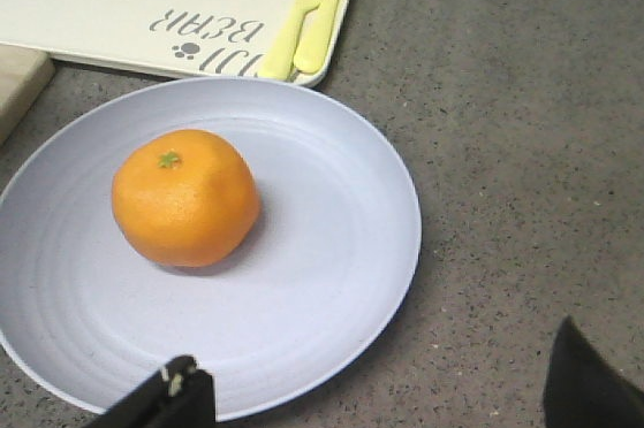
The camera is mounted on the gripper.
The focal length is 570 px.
To get my fingers lined up with the orange @ <186, 198>, which way and how far do I move sideways in centimeters? Round it. Format: JSON Use signs: + is left.

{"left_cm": 9}

so is the plate @ <312, 262> left of the tool tip or what
Format: JSON

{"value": true}

Is the gripper to the left of the tray @ <116, 13> in the image? Format: JSON

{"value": false}

Along the approach axis, how far is the orange @ <186, 198> ahead of the jaws in centimeters? Round it. Format: JSON

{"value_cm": 17}

For the tray @ <116, 13>, give the up-or-down offset from the gripper's boresight in the wrist image. Report lengths in centimeters. Round it. Format: JSON Count down as positive.

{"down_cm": -8}

Along the tool's pointing axis, how far past the tip is the plate @ <312, 262> in centimeters? Round it. Format: JSON

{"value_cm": 20}

how far do the fingers have to go forward to get to the tray @ <116, 13>
Report lengths in centimeters. Round it. Format: JSON

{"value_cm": 39}

